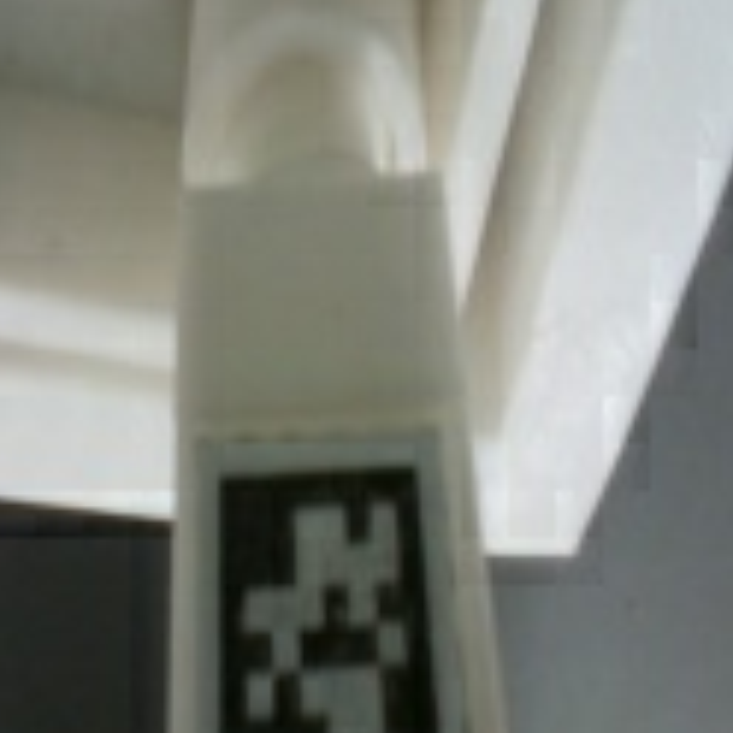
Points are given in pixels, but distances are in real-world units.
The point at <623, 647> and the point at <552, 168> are 12.8cm apart.
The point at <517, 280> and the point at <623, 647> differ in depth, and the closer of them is the point at <517, 280>.
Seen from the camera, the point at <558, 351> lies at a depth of 14.4cm.
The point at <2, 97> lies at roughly 14.9cm from the camera.
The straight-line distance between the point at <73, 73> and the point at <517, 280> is 7.3cm.
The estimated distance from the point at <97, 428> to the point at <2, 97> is 3.4cm.
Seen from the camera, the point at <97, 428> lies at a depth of 14.7cm.
